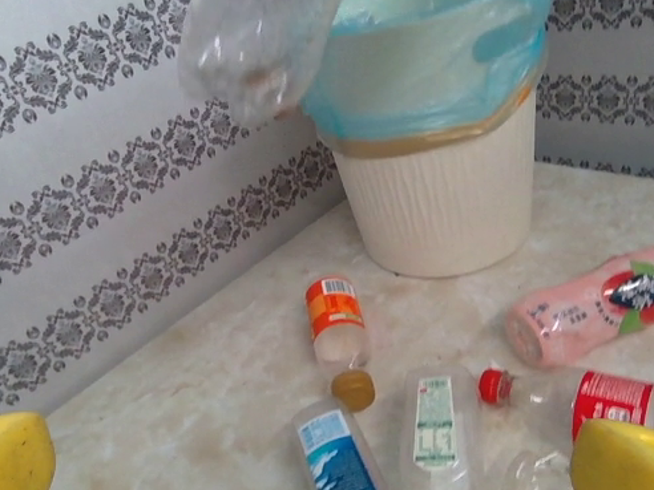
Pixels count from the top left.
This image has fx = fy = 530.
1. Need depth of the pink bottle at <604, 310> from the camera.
Looks like 46.7 centimetres.
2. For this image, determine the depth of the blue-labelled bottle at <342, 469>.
39.1 centimetres.
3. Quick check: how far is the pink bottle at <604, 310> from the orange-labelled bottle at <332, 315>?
Roughly 24.9 centimetres in a straight line.
